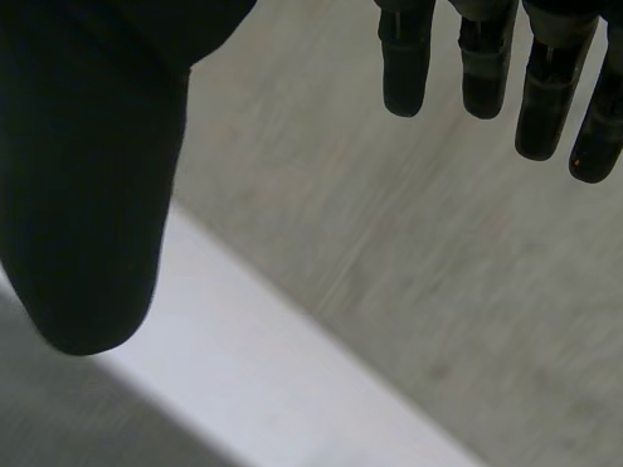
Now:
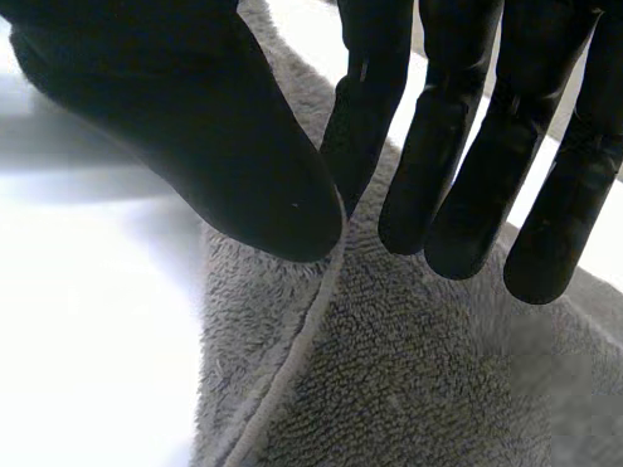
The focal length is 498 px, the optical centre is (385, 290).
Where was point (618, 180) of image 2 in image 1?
[337, 342]
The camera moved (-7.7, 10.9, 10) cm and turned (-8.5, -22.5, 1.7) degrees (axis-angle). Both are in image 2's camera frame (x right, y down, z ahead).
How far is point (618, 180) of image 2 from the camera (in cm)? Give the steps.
In image 1: (337, 342)
Lens distortion: small
With the camera's turn undone = (337, 342) rotated by (8.5, 22.5, -1.7) degrees = (538, 266)
Parallax in y = 266 - 180 = 86 px
Pixels from centre = 266 - 290 = -24 px
Depth = (focal length · move down - pixels from centre · move ahead) / parallax = (498 · 10.9 - (-24) · 10) / 86 = (5428.2 - (-240)) / 86 = 5668.2 / 86 = 65.9 cm
